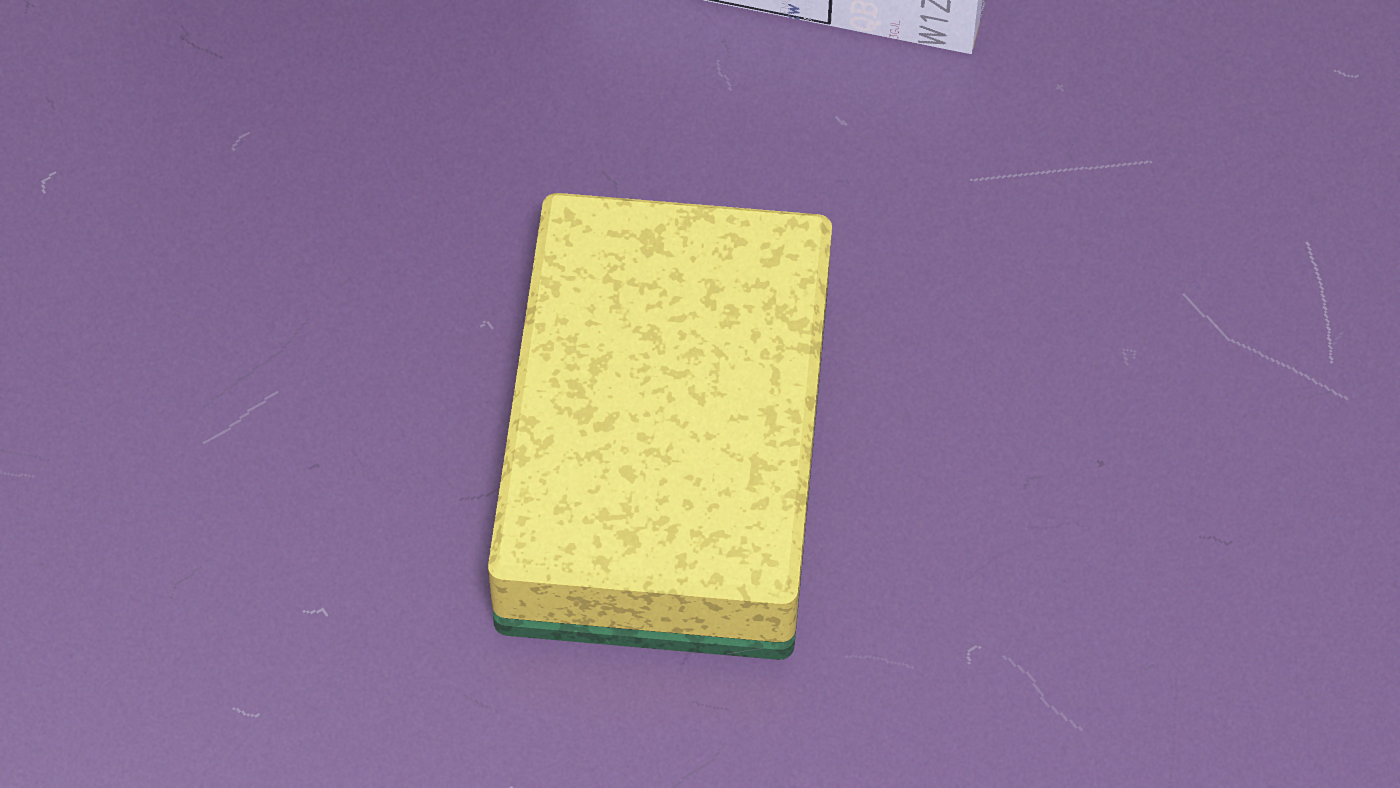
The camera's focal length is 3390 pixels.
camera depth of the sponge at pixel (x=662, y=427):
63.9 cm.
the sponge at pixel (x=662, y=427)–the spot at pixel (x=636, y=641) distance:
4.1 cm.
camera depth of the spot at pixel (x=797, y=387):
64.4 cm.
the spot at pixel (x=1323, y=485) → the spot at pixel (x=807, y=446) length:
10.4 cm.
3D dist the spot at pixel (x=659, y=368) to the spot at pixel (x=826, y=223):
4.8 cm.
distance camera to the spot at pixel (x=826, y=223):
66.5 cm.
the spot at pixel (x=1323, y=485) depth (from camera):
66.1 cm.
